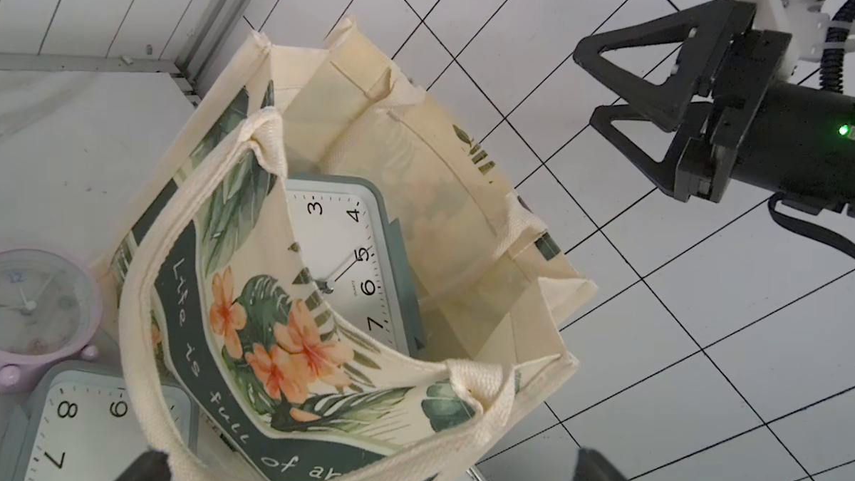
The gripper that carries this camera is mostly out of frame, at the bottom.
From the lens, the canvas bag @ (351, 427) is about 0.22 meters away.
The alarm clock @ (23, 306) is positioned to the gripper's left.
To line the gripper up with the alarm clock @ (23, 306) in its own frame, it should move 0.21 meters to the left and 0.10 meters down.
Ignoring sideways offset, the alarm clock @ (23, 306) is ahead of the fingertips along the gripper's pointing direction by 0.18 meters.
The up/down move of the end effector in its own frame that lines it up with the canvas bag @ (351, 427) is 0.10 meters down.
